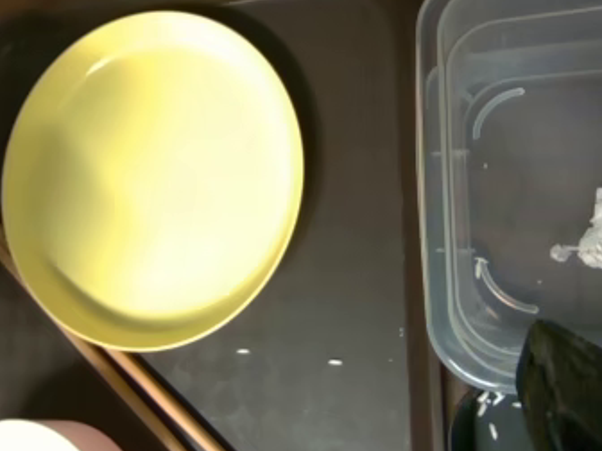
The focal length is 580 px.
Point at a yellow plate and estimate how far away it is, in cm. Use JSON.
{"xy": [154, 167], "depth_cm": 33.4}
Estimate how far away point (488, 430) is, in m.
0.250
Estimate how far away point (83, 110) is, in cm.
35.8
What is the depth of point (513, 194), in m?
0.261
